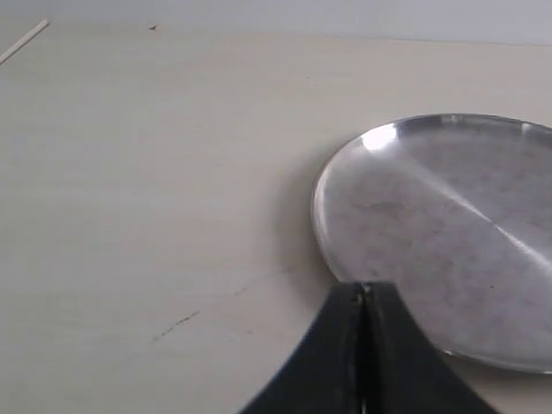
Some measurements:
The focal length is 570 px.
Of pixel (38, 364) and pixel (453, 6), pixel (38, 364) is lower.
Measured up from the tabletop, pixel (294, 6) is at 35mm.
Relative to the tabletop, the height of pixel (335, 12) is 30mm.
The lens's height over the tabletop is 264mm.
